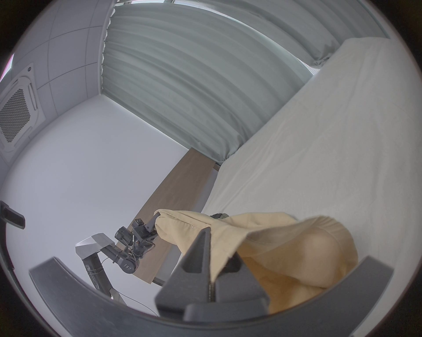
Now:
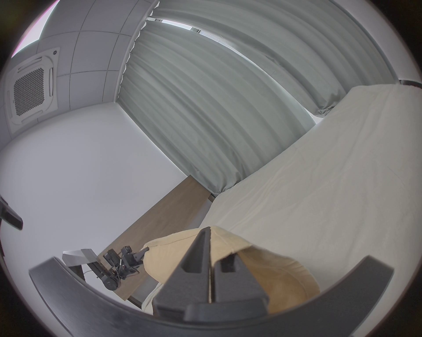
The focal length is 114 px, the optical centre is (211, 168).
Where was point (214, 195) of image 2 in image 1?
[219, 164]
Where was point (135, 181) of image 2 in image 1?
[138, 164]
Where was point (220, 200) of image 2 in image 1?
[225, 167]
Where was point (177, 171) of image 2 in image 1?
[178, 146]
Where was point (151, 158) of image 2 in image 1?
[149, 138]
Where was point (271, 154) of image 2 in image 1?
[271, 111]
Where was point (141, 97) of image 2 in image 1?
[126, 80]
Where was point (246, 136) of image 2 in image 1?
[243, 95]
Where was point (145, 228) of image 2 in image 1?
[156, 206]
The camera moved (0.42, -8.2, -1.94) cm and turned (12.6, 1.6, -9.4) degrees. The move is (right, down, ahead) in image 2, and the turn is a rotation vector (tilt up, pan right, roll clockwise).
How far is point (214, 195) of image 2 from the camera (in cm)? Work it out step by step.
Same point in image 1: (219, 164)
Lens distortion: small
With the camera's turn undone = (219, 164) rotated by (-12.6, -1.6, 9.4) degrees = (214, 190)
Disparity in y = 190 - 195 = -5 px, too small to triangulate
Estimated depth ≈ 154.8 cm
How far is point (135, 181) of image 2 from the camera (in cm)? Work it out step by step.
Same point in image 1: (138, 164)
Lens distortion: too large to triangulate
Estimated depth ≈ 114.0 cm
